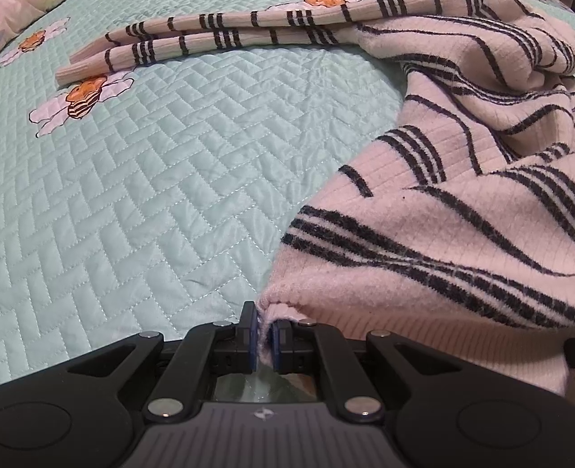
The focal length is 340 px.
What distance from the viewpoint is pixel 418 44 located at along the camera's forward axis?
0.218 metres

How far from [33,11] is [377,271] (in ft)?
3.042

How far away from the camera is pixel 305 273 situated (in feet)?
0.477

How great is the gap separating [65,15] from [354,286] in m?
0.819

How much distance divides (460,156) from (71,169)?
278 mm

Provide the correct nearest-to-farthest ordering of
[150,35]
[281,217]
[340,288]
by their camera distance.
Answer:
1. [340,288]
2. [281,217]
3. [150,35]

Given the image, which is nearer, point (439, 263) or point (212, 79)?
point (439, 263)

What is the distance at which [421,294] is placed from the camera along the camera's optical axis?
123 millimetres

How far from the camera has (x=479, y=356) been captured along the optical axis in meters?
0.125

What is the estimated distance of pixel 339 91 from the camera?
25.2cm

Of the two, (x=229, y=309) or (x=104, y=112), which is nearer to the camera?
(x=229, y=309)

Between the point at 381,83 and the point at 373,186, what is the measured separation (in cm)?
14.4

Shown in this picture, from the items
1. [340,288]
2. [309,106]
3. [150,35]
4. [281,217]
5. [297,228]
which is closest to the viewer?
[340,288]

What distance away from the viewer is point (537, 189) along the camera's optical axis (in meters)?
0.133

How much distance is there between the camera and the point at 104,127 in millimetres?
246

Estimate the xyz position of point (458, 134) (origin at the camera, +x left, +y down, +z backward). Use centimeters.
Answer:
(-10.8, -6.1, -18.4)

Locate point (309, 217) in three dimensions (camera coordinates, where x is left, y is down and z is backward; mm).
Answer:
(-10, -8, -157)

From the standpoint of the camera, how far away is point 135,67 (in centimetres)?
30.3

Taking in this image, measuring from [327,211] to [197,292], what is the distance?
76mm

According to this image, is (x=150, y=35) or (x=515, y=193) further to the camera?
(x=150, y=35)

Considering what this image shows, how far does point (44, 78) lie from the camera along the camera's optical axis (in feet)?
1.069

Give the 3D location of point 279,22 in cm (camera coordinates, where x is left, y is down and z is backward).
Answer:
(0.4, -20.5, -27.9)

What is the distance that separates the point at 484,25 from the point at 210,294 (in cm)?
29.0
